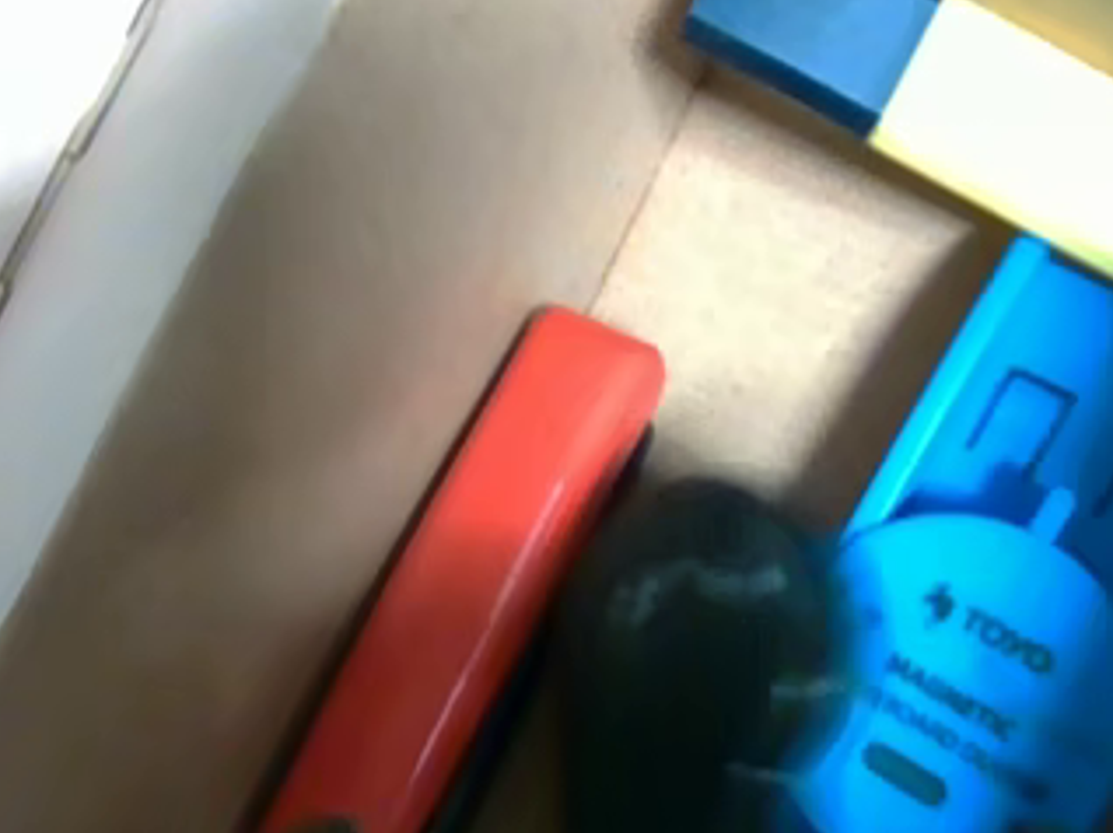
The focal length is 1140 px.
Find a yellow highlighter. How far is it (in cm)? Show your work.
Pixel: (964, 96)
Endpoints: (984, 205), (1067, 55)
Size in pixels = sqrt((1067 - 984)^2 + (205 - 55)^2) = 171 px
True size: about 2.4 cm
Depth = focal length * true size / size in pixels = 1140 * 2.4 / 171 = 16.0 cm
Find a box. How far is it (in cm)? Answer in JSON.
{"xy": [404, 141], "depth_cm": 13.9}
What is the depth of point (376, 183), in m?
0.137
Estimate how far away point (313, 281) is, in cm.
13.4
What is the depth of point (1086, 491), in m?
0.174
